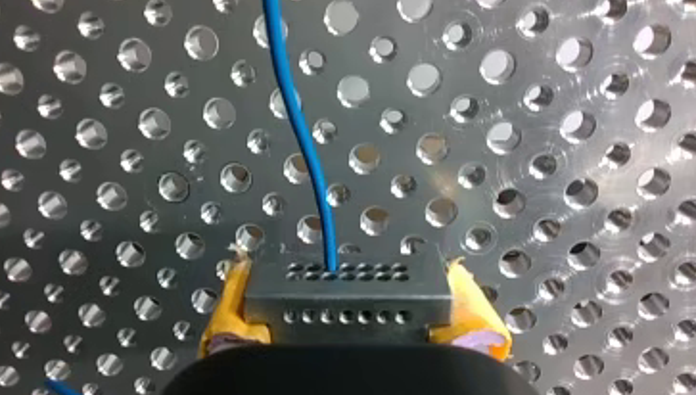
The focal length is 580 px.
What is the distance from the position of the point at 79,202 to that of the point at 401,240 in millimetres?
102

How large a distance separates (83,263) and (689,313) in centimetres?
19.4

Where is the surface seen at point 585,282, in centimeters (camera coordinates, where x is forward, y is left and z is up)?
(18.0, -7.3, -2.6)

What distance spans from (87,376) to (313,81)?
13.3 cm

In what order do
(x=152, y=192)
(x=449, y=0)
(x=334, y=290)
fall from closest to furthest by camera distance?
1. (x=334, y=290)
2. (x=449, y=0)
3. (x=152, y=192)

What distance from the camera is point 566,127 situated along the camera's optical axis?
0.540 feet

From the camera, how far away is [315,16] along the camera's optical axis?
0.159 m

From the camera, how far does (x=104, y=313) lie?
0.637ft

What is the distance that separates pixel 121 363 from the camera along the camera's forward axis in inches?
7.92

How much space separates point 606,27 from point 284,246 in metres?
0.110

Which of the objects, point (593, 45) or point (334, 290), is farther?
point (593, 45)

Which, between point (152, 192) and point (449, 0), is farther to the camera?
point (152, 192)

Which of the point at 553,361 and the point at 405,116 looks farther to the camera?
the point at 553,361

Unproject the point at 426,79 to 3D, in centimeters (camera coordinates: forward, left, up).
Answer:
(16.3, -2.2, 3.3)

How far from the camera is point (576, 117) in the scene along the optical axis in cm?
16.4

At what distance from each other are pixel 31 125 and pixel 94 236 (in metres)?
0.039

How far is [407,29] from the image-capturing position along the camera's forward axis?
6.24 inches

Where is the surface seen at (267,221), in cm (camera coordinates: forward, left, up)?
(17.9, 2.5, -0.7)

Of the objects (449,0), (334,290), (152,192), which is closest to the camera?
(334,290)

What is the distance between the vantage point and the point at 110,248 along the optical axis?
186 mm

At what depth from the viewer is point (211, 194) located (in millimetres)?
178

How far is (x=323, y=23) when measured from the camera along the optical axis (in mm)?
159

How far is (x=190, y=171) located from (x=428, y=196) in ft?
0.238
